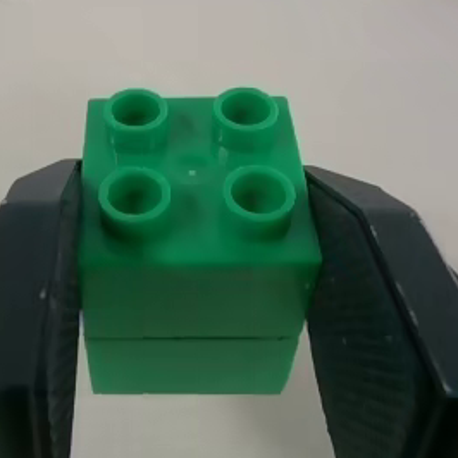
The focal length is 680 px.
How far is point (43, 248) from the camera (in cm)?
7.2
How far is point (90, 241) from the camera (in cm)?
8.9
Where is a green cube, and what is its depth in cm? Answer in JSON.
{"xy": [191, 243], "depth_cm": 8.8}
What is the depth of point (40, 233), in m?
0.074
